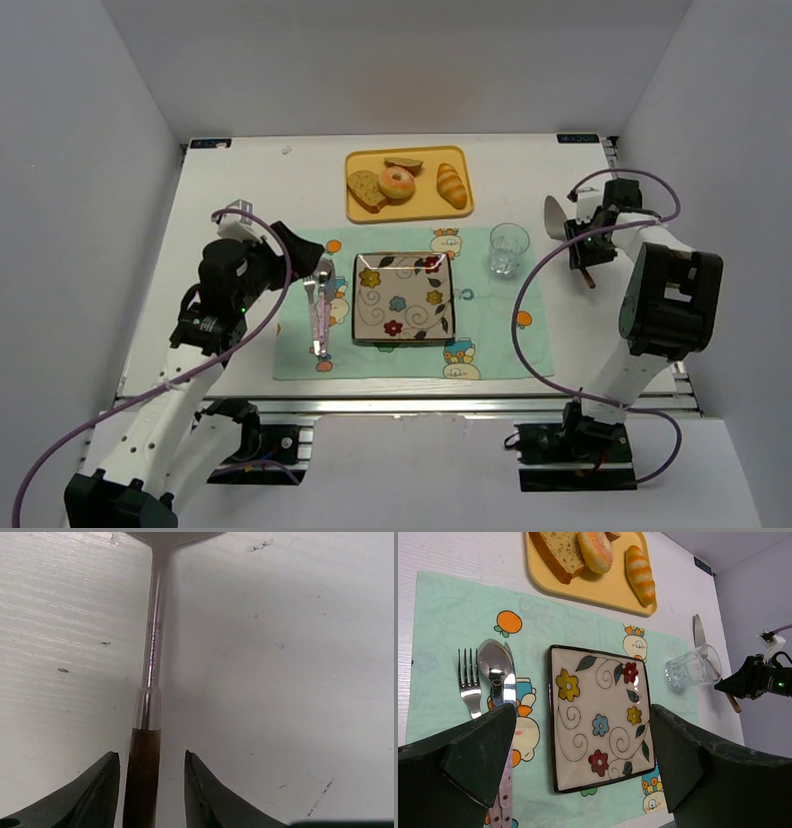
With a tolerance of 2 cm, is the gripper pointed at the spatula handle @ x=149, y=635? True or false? false
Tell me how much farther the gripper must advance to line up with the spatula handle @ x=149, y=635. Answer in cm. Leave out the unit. 3.6
